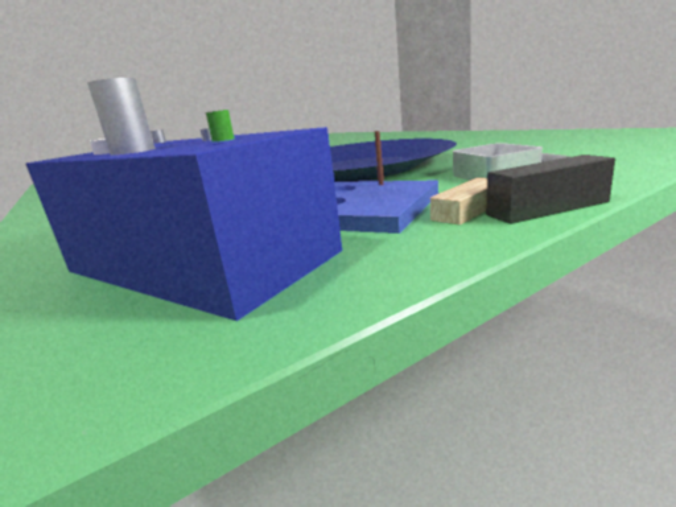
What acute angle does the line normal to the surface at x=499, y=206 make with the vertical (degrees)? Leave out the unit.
90
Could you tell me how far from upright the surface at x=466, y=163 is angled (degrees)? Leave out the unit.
0
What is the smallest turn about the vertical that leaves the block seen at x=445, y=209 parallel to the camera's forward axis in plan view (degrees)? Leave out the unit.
49
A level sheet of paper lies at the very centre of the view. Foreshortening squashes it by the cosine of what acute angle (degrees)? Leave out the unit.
69
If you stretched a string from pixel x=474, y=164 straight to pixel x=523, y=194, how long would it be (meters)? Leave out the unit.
0.132
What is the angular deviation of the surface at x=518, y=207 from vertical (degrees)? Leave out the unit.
0
